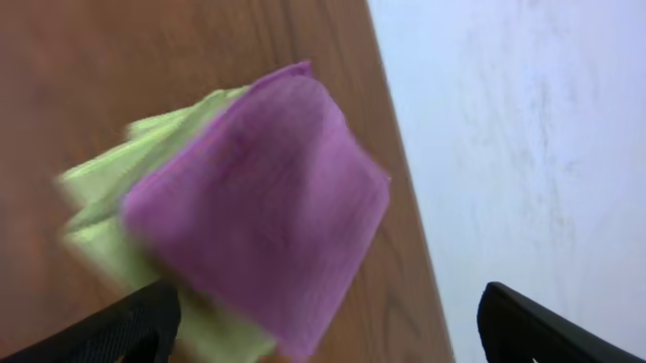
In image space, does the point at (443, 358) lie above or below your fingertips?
In the picture, the point at (443, 358) is below the fingertips.
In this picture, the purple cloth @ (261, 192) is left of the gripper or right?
Easy: left.
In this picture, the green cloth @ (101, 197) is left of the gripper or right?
Easy: left.
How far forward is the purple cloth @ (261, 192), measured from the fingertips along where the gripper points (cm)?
The purple cloth @ (261, 192): 10.2 cm.
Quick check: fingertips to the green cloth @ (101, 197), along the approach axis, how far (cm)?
8.8 cm along the approach axis.
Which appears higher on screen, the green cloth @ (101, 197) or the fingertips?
In the camera image, the green cloth @ (101, 197) appears higher than the fingertips.
